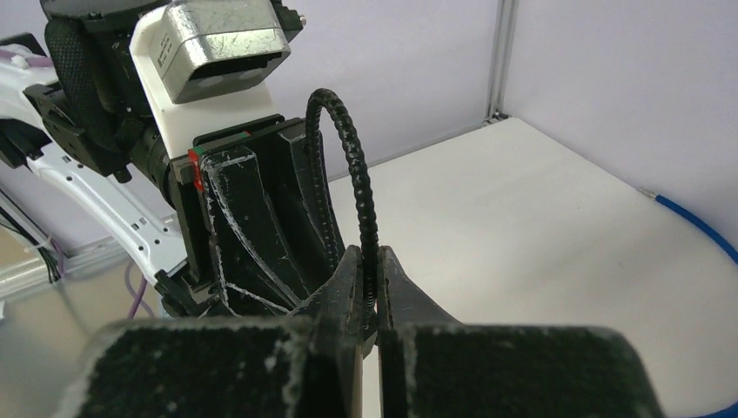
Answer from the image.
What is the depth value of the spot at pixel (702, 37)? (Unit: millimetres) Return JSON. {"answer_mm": 543}
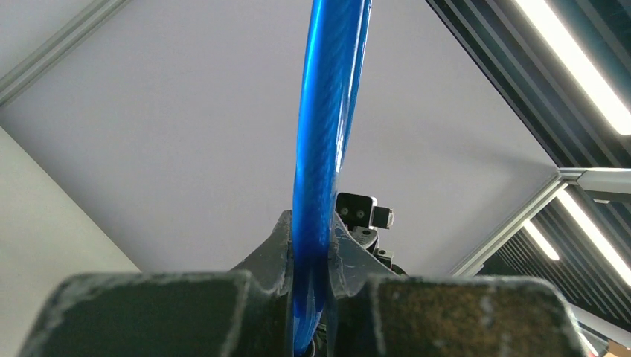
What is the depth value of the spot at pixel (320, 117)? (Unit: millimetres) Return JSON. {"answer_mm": 84}
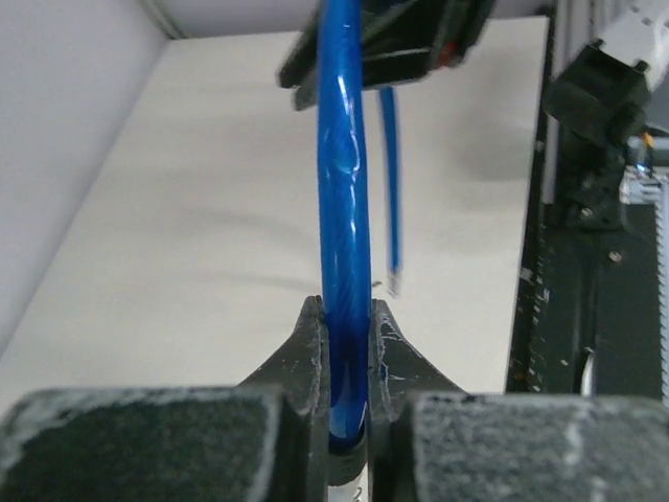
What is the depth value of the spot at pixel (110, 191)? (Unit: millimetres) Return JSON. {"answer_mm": 769}
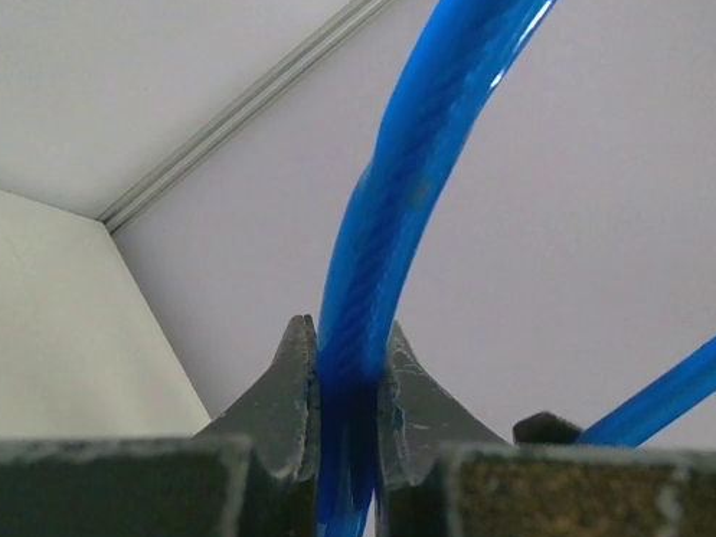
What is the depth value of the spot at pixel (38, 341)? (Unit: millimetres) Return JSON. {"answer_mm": 663}
